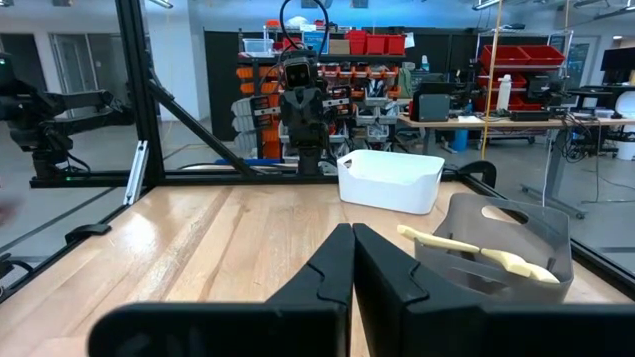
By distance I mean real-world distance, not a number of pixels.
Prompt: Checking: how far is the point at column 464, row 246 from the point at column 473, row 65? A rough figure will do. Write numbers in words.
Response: Four hundred sixty-five centimetres.

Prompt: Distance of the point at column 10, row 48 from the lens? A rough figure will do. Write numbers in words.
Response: Four hundred twenty-three centimetres.

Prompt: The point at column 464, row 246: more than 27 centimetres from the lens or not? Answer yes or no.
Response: Yes.

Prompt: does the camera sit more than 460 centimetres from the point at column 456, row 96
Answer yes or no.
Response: No.

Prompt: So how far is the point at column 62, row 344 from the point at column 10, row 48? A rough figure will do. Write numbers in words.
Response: Five hundred seventy-five centimetres.

